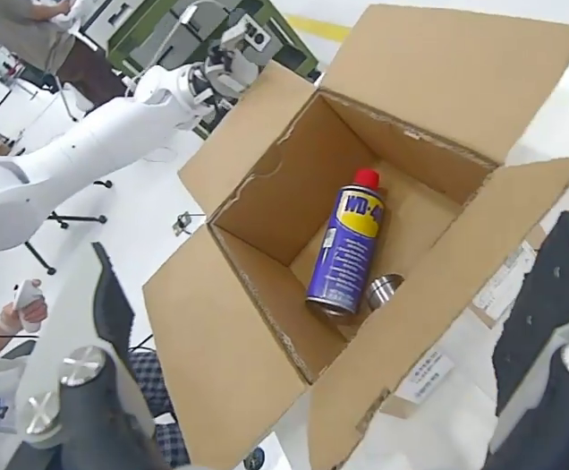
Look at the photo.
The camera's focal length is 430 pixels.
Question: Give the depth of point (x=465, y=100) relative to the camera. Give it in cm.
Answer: Around 34.9 cm

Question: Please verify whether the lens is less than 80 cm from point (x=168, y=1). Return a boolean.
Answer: False

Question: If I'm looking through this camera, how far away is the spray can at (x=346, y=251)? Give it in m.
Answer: Around 0.525 m

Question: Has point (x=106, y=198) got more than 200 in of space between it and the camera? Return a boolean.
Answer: False

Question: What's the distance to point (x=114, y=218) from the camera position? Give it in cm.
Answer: Around 275.2 cm

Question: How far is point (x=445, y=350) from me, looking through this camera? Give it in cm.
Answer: Around 40.2 cm

